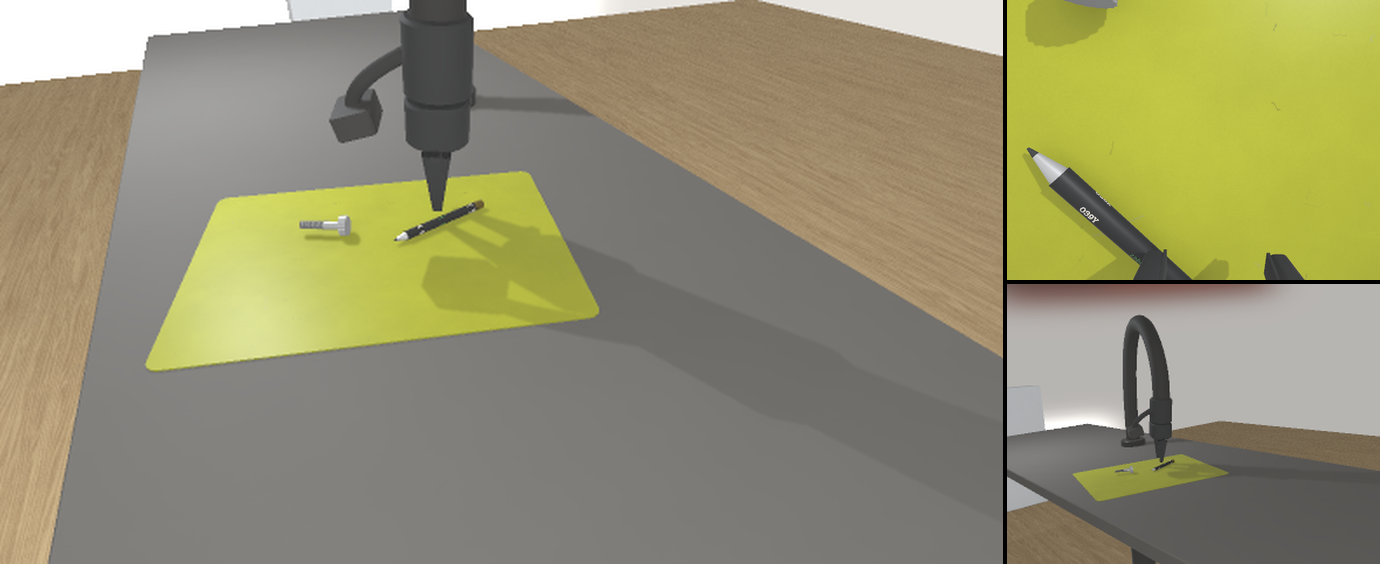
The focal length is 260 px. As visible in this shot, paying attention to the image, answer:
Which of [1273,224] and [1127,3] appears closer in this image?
[1127,3]

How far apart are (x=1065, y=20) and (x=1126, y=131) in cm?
4.1

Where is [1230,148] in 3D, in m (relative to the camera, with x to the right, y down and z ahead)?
(0.014, 0.003, 0.101)

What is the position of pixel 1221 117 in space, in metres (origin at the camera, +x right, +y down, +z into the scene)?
(0.010, -0.008, 0.098)

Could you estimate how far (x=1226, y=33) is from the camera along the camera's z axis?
0.092m

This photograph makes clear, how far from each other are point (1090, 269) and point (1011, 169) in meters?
0.049

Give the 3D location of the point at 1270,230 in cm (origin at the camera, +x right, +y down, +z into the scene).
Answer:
(3.3, 3.8, 11.1)

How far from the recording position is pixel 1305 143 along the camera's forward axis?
0.343 ft

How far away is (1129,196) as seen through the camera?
0.101m

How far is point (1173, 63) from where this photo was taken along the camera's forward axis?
0.301ft

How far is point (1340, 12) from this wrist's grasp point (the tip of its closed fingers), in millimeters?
100

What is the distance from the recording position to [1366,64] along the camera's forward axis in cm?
10.0

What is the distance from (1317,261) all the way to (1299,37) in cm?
9.6

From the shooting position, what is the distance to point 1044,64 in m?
0.087

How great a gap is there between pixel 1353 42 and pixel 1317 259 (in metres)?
0.093

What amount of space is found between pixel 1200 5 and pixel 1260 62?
2.9 centimetres

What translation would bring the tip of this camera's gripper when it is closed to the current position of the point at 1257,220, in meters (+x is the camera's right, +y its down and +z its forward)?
(0.019, -0.009, 0.017)

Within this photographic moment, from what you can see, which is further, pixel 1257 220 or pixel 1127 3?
pixel 1257 220

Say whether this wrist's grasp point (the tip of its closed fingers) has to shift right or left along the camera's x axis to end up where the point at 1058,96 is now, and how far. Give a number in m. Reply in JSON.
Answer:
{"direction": "left", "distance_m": 0.054}

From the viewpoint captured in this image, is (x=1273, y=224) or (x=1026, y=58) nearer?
(x=1026, y=58)

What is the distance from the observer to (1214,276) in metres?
0.113

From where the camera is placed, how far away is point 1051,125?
91 mm

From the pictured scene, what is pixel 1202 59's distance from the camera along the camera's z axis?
9.3cm
